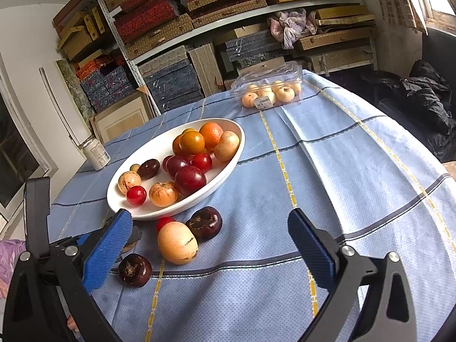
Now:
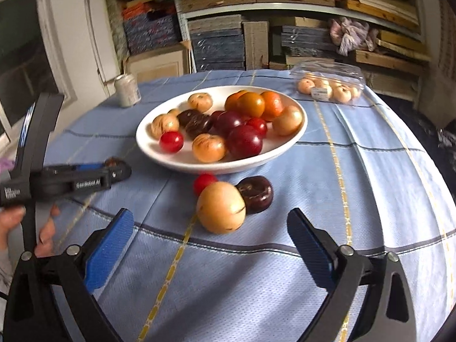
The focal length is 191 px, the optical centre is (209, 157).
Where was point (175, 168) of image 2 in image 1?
[141, 218]
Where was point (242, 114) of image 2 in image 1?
[187, 154]
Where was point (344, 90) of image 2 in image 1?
[286, 90]
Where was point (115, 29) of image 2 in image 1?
[74, 91]
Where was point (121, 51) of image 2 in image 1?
[86, 112]
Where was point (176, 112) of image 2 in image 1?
[136, 167]
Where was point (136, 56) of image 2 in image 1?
[101, 113]
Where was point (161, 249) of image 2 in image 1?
[145, 285]
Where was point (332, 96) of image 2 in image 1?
[276, 100]
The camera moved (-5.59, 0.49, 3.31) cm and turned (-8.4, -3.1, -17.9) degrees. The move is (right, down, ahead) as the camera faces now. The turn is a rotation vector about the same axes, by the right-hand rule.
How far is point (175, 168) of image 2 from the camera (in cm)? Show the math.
In image 1: (141, 218)
Lens distortion: too large to triangulate
Depth by eye ~ 19.9 cm
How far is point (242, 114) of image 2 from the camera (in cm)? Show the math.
In image 1: (187, 154)
Lens distortion: small
With the camera's turn undone = (187, 154) rotated by (8.4, 3.1, 17.9) degrees = (203, 121)
Parallax in x = 203 - 242 = -39 px
Pixels from centre = 203 - 209 = -6 px
Depth = (focal length * move right - pixels from centre * move ahead) / parallax = (191 * (-5.59) - (-6) * 3.31) / (-39) = (-1067.69 - (-19.86)) / (-39) = -1047.83 / (-39) = 26.9 cm
